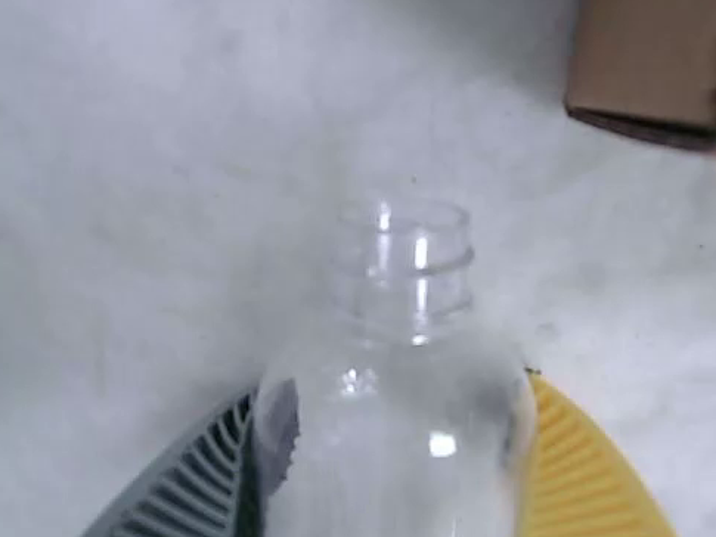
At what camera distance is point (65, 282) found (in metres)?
0.122

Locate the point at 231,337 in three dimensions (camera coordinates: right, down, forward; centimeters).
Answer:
(-2.3, 1.3, 12.3)

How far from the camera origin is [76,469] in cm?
13.2

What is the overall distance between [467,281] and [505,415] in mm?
29

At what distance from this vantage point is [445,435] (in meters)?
0.125

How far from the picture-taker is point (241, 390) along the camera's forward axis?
0.126 meters

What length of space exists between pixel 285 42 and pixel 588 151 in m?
0.053

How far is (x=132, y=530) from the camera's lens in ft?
0.359

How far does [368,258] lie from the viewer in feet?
0.424

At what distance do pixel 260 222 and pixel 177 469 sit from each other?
49 millimetres

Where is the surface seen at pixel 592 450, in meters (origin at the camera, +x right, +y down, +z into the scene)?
(0.046, 0.035, 0.127)

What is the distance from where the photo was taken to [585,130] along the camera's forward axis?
0.112m

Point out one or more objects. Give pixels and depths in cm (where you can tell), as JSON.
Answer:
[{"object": "clear bottle", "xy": [399, 455]}, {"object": "box", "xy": [701, 49], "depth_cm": 6.1}]

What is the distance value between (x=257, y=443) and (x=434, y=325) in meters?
0.043

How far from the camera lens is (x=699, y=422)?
0.124 meters
